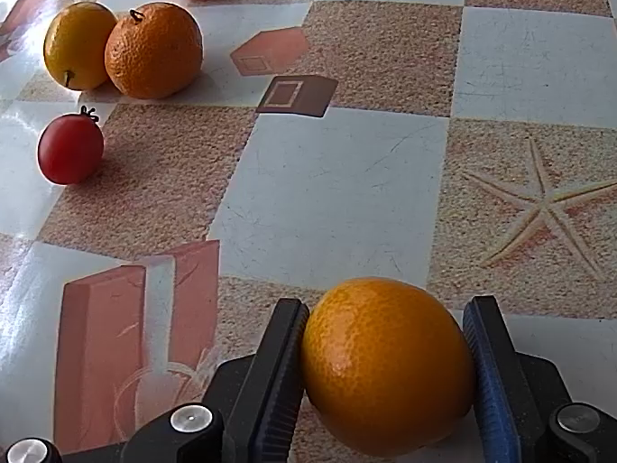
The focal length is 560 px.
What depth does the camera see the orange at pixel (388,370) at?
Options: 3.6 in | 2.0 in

3.6 in

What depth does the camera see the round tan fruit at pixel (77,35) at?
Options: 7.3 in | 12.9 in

7.3 in

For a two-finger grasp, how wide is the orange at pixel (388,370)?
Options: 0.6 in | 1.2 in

1.2 in

